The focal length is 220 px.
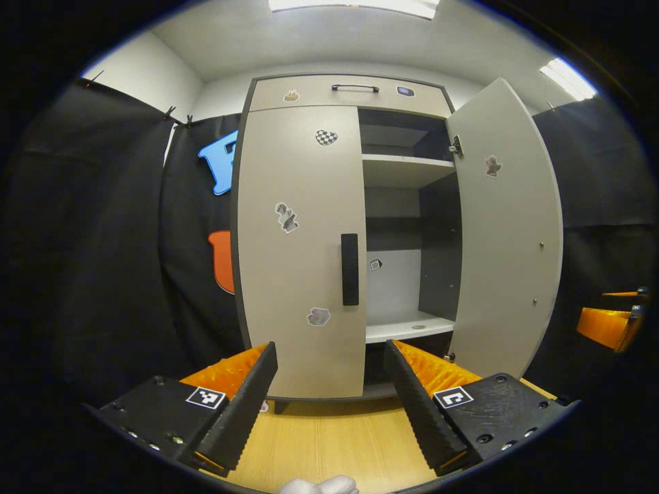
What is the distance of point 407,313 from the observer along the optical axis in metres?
0.65

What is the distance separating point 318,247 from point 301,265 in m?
0.05

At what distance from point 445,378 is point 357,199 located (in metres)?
0.37

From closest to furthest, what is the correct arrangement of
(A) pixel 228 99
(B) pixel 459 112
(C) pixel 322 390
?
(B) pixel 459 112 → (C) pixel 322 390 → (A) pixel 228 99

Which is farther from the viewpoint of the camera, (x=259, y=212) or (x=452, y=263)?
(x=452, y=263)

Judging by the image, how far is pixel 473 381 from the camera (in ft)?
0.21

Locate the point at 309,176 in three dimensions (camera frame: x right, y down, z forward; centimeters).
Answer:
(-3.9, -15.1, 39.6)

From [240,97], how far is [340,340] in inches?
68.62

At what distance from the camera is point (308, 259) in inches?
15.85

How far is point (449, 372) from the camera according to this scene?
0.281 feet

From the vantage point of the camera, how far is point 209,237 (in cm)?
81.2

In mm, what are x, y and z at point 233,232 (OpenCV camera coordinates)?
(-184, -32, 391)

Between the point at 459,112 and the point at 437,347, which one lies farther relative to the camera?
the point at 437,347

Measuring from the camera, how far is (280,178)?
39.2 cm

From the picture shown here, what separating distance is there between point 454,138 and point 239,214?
499 millimetres

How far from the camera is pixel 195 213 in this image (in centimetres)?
80.0

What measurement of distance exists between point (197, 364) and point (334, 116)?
1275mm

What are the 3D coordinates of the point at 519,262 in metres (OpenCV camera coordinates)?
(0.300, 0.026, 0.252)

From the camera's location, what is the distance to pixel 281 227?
1.300ft

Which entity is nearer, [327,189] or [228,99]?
[327,189]

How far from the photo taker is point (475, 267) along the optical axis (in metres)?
0.38

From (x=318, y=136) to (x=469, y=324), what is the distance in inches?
21.66

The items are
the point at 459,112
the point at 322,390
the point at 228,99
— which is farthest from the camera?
the point at 228,99
